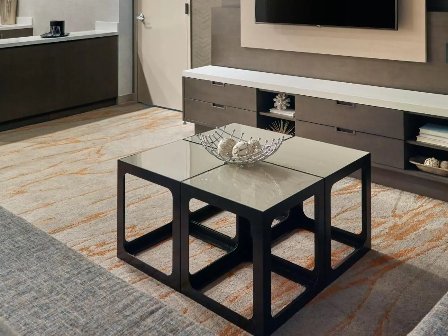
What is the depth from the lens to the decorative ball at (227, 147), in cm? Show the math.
Edges: (229, 137), (223, 157)
Actual span across the line of sight ≈ 9.3 cm
Span in the image = √((229 - 223)² + (157 - 137)²) = 21 px
Focal length ≈ 530 px
Depth = focal length × actual span / span in the image = 530 × 9.3 / 21 = 234.7 cm
